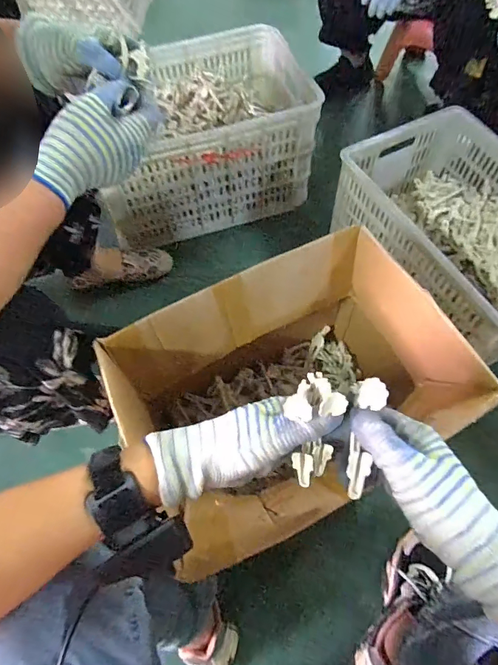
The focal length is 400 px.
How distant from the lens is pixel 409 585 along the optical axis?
60.4 cm

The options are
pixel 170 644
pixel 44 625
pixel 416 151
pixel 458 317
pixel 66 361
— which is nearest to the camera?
pixel 44 625

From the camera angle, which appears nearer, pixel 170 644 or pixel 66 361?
pixel 66 361

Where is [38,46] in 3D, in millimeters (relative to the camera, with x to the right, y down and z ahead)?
(-246, -334, 466)

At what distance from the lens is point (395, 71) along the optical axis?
4.046 feet

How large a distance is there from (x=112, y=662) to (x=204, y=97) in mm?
995

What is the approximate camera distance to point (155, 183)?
0.869m

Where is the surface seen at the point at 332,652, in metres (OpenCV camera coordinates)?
(0.140, 0.537, 0.670)

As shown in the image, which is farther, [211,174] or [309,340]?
[211,174]

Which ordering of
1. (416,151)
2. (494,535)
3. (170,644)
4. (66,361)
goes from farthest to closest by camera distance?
(416,151) → (170,644) → (66,361) → (494,535)

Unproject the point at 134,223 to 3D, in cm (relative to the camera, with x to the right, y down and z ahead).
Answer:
(-27.2, -25.7, 94.7)

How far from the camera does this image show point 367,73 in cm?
124.5

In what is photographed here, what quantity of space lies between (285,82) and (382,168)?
31.6cm

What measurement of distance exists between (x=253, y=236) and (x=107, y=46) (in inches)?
26.68

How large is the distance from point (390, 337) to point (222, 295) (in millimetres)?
261

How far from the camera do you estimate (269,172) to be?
3.102ft

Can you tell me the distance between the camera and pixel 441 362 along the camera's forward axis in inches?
19.81

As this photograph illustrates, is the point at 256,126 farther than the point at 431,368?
Yes

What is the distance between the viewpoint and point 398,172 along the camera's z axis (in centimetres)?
92.4

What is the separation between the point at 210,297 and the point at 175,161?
46.2 cm

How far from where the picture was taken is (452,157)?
0.879 meters

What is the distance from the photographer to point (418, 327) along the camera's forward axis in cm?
52.0

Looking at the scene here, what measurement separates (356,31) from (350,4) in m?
0.069
